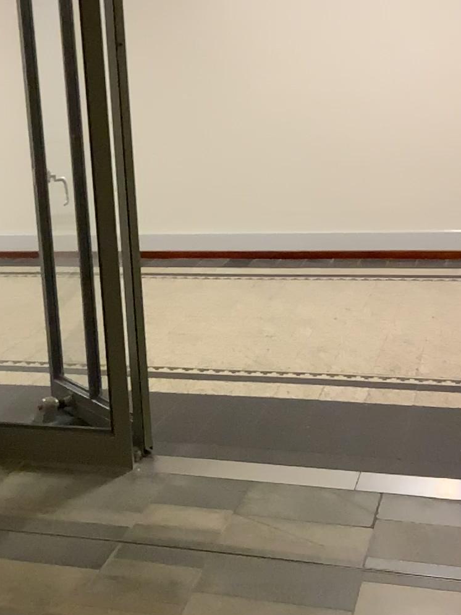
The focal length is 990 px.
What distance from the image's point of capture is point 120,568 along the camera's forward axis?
2969 millimetres

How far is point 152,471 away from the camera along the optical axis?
3.70 metres

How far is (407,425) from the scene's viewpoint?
4.02 meters

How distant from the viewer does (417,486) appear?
3.47 metres

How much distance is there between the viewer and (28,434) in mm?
3906

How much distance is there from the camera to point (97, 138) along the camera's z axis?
3.43m

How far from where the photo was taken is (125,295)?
3.58 metres
